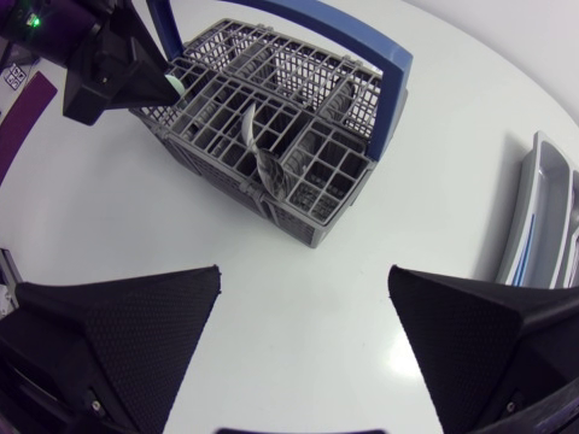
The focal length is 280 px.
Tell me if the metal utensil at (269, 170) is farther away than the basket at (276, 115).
No

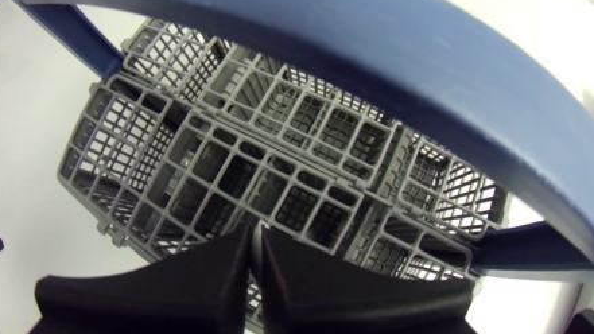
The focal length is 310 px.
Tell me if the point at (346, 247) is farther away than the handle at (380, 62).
Yes

